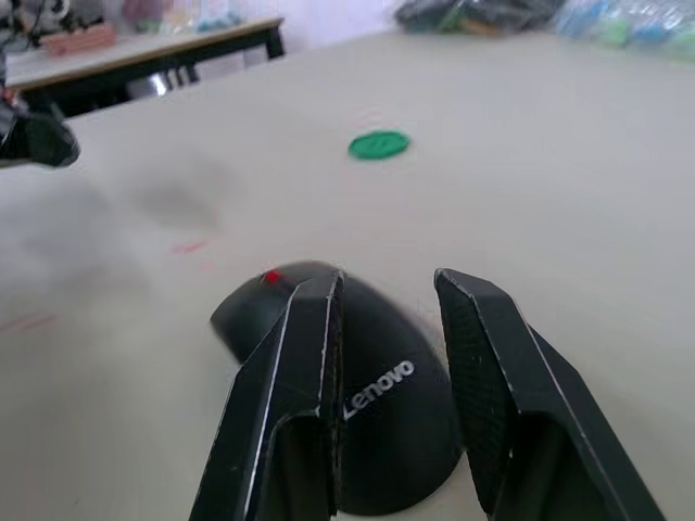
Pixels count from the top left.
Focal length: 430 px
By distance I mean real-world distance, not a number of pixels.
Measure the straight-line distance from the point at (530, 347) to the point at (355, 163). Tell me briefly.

Around 26.2 centimeters, point to point.

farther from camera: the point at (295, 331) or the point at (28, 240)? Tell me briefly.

The point at (28, 240) is farther.

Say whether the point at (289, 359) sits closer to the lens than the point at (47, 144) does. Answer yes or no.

yes

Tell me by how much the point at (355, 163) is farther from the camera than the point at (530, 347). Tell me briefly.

24.7 centimeters, approximately.

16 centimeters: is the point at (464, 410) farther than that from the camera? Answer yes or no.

no

